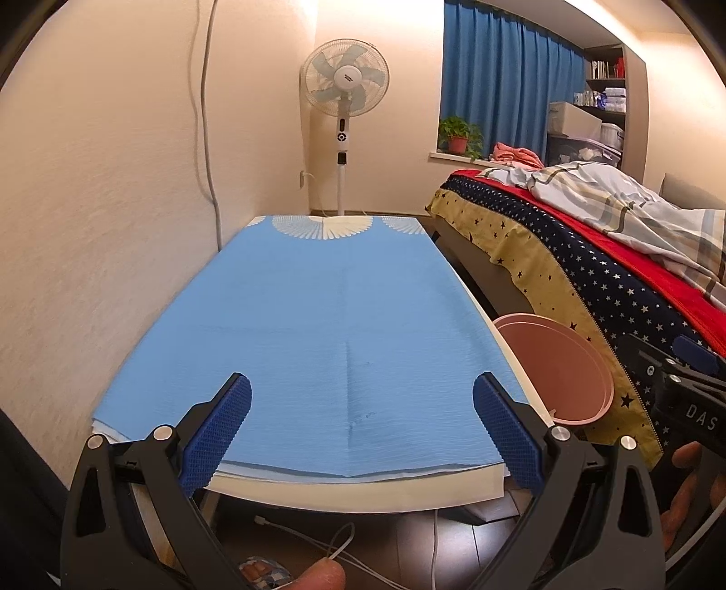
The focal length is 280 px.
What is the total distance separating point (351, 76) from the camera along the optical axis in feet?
3.294

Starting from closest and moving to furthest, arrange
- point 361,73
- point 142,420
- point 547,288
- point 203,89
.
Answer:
point 142,420 < point 203,89 < point 547,288 < point 361,73

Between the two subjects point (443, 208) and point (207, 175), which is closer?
point (207, 175)

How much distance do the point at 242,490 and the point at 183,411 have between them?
99 mm

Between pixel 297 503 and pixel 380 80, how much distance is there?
1.540m

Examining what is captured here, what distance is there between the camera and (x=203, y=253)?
0.464 metres

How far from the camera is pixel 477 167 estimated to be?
158.8cm

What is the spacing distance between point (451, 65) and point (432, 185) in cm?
125.2

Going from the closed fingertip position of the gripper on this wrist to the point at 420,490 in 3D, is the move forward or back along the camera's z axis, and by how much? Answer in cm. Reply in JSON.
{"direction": "forward", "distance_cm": 5.0}

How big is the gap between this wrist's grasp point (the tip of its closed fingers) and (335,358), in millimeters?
179

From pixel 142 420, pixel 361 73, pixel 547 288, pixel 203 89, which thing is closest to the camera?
pixel 142 420

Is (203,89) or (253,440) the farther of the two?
(203,89)

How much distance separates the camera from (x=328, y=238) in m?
0.620

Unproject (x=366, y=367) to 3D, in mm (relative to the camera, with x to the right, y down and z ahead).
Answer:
(4, 76, 294)

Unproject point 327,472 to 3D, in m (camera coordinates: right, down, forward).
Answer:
(-0.028, 0.140, 0.190)

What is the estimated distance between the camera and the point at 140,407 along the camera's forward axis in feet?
0.661

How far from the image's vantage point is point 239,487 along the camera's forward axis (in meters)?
0.171

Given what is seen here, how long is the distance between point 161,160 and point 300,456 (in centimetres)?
41.6

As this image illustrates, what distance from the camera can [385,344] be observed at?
0.327 m

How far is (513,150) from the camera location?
5.373ft

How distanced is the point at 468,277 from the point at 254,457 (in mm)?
1140

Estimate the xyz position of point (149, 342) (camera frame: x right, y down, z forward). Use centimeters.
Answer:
(-27.5, 5.9, 28.0)

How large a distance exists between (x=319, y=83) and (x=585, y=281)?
133.3cm

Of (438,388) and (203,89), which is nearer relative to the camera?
(438,388)

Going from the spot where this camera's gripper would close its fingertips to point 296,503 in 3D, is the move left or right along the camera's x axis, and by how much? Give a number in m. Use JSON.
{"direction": "left", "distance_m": 0.052}

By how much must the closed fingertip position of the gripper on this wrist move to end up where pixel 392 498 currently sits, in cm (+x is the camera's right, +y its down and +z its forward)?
(2.3, 12.3, 4.6)

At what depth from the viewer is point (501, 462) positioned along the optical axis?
19.6 centimetres
